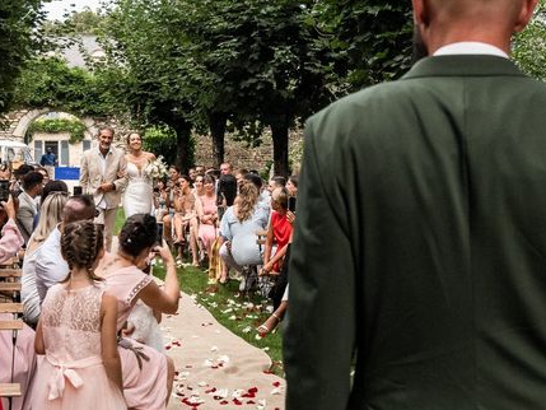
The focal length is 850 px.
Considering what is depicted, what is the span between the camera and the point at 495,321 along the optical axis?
1709 mm

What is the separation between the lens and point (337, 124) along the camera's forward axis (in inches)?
68.9

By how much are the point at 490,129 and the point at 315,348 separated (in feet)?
1.87

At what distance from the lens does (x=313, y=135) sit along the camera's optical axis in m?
1.77

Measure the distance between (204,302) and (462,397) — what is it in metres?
11.3

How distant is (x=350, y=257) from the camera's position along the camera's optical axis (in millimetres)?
1723

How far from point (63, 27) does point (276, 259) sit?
719 centimetres

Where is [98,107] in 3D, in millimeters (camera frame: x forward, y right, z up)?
(48040, -9737, 5444)

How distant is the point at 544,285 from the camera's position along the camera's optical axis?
5.64ft

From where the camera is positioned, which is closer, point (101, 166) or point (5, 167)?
point (101, 166)

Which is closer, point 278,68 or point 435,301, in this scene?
point 435,301

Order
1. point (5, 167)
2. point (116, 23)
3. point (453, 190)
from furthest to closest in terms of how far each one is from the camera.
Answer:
point (116, 23) > point (5, 167) > point (453, 190)

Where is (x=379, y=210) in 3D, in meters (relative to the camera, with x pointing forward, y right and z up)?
(1.73, 0.22, -0.01)

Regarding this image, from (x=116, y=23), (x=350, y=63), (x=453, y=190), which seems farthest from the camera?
(x=116, y=23)

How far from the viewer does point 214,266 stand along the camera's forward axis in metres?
15.2

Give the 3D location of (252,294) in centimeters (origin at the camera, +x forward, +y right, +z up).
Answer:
(1329, -31, -139)

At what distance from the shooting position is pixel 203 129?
1286 inches

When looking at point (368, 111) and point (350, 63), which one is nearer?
point (368, 111)

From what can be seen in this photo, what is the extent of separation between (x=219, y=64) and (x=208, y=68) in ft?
3.15

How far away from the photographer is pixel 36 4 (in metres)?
13.6

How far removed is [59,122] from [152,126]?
1903 centimetres

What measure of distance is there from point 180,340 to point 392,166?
871 cm

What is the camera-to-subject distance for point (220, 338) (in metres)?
10.2
